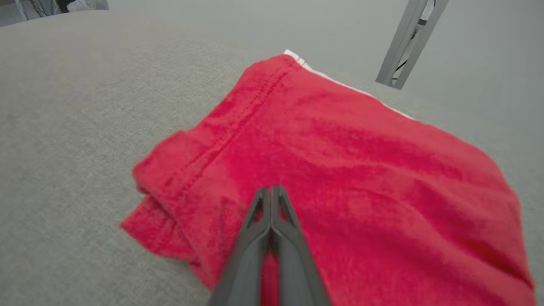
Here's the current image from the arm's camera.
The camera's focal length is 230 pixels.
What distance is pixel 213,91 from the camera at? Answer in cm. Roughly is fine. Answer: about 22 cm
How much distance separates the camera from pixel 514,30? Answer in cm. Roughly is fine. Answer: about 42 cm
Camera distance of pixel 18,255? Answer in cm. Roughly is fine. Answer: about 11 cm
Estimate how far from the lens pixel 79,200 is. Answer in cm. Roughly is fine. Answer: about 13 cm
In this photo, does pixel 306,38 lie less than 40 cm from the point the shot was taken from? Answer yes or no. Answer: no
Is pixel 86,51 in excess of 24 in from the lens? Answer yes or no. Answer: no
